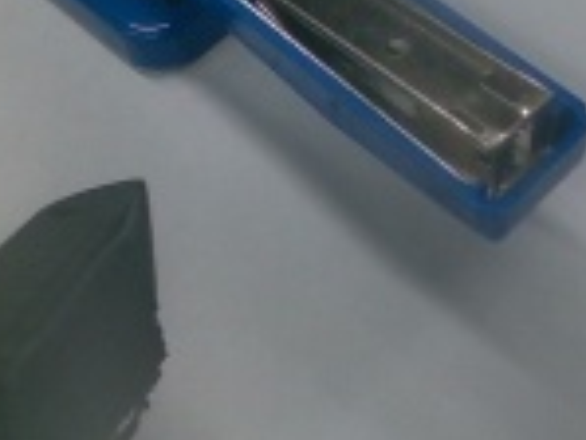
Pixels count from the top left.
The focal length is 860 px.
(1) distance camera the surface at (x=525, y=194)
Measure in mm. Return JSON.
Solution: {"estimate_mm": 122}
(2) Give the range difference of the surface at (x=68, y=21) relative to the surface at (x=446, y=418). Measure in mm. Return JSON.
Solution: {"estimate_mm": 52}
(3) Who's closer to the camera, the surface at (x=253, y=328) or the surface at (x=17, y=5)? Return JSON.
Solution: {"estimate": "surface at (x=253, y=328)"}
(4) Compute the depth of the surface at (x=450, y=304) in camera coordinates. Measure in mm. Return JSON.
Solution: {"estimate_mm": 150}
(5) What's the depth to the surface at (x=182, y=308)? Measure in mm. Return JSON.
Solution: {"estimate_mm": 159}
(6) What is the direct line distance between the surface at (x=68, y=21) and the surface at (x=17, y=5)? Measure in mm. Return JSON.
Solution: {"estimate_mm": 14}
